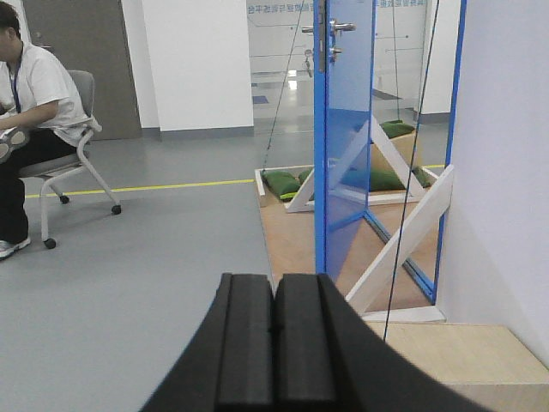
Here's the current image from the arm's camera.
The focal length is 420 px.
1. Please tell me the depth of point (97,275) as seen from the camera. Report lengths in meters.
2.073 m.
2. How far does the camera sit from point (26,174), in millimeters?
2295 mm.
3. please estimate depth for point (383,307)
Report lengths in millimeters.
1664 mm.
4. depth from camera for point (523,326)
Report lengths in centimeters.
108.3 cm.
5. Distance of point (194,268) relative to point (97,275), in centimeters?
46.7 cm.
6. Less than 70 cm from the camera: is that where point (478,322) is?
No.
